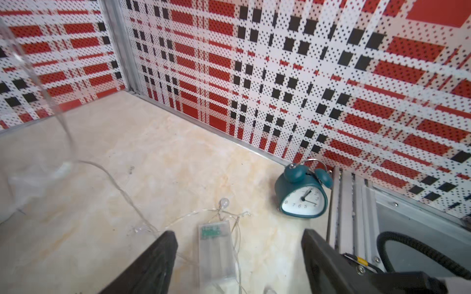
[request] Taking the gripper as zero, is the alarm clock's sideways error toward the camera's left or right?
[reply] right
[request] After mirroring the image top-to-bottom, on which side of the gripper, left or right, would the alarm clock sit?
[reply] right
